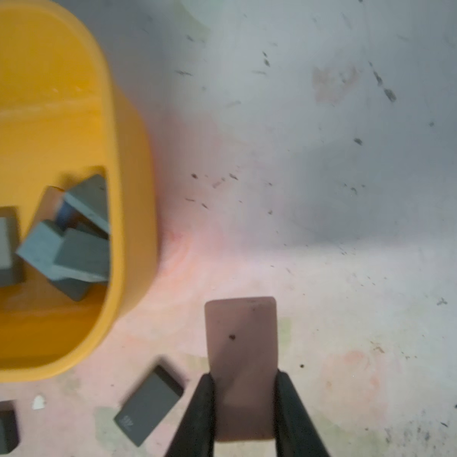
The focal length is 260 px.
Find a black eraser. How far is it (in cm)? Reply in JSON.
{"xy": [160, 391], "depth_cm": 17.0}
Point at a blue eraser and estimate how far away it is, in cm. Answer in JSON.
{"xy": [81, 262], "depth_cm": 14.6}
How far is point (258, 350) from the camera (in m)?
0.085
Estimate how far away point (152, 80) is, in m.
0.179
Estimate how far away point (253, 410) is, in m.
0.085
